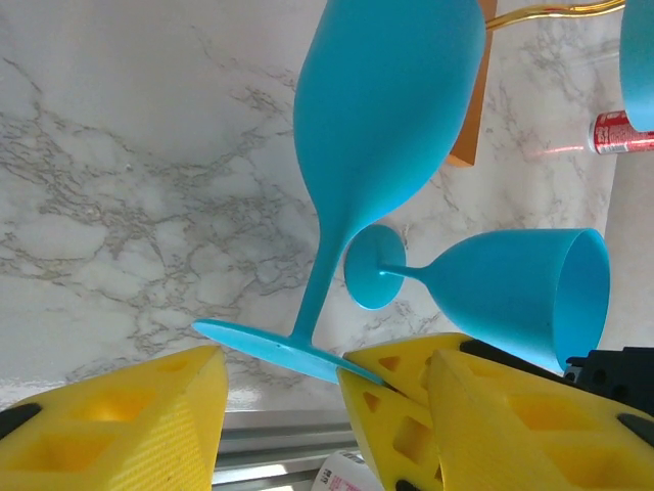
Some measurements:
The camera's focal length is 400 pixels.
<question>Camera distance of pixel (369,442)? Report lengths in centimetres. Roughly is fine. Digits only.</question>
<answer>11</answer>
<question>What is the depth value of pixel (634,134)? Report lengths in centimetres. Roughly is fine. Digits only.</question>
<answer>58</answer>
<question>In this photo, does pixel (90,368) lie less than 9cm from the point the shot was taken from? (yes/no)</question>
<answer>no</answer>
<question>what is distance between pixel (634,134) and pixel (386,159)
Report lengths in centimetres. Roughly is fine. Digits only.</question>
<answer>62</answer>
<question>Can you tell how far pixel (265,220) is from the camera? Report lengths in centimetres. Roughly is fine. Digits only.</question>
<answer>28</answer>
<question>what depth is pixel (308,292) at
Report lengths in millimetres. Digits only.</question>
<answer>151</answer>
